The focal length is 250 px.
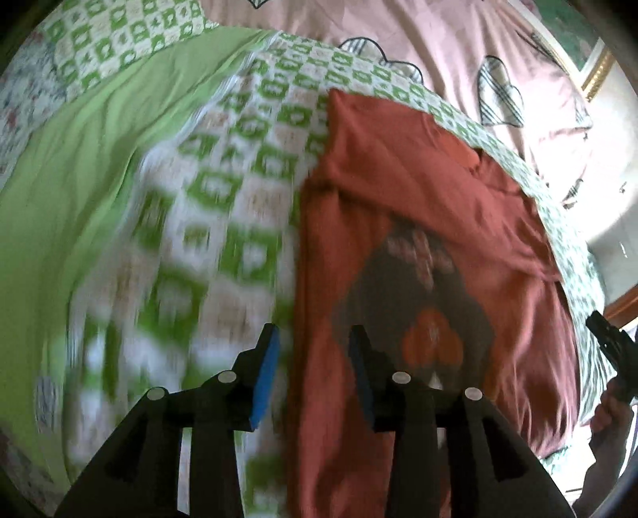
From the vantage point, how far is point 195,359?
111 millimetres

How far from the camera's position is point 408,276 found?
0.177 meters

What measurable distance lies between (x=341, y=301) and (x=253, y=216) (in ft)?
0.278

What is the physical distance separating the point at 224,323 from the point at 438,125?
1.390 feet

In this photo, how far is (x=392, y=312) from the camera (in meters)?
0.158

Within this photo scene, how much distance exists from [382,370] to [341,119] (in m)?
0.264

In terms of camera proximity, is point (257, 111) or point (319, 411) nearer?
point (319, 411)

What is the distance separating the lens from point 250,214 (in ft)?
0.552

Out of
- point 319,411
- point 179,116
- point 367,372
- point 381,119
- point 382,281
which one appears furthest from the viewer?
point 381,119

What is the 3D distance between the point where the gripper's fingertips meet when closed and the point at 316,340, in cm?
0.9

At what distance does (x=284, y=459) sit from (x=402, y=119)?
407mm

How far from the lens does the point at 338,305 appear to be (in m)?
0.151

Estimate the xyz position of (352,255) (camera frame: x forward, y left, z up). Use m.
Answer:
(0.170, -0.027, 0.009)

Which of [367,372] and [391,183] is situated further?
[391,183]

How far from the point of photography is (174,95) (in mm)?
205

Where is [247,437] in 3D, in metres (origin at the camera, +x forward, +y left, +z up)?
(0.102, 0.035, -0.088)

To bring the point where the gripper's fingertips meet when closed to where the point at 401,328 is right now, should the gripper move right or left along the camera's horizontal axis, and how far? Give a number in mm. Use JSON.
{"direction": "right", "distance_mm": 59}

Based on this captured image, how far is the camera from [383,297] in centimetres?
16.1

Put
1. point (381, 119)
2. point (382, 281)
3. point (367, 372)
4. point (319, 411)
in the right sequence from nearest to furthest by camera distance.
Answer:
point (367, 372), point (319, 411), point (382, 281), point (381, 119)

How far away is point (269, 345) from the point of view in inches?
3.78

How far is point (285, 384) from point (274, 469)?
0.170ft

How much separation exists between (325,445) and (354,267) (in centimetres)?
11.4

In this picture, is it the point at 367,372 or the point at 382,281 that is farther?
the point at 382,281

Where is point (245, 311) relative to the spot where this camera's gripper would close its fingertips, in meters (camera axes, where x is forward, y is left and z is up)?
(0.004, 0.039, 0.010)

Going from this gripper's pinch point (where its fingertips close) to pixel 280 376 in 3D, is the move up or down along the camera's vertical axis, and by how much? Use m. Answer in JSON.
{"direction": "down", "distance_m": 0.025}

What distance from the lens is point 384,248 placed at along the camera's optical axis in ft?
0.597

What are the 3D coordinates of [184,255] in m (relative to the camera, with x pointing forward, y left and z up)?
(0.130, 0.076, 0.007)
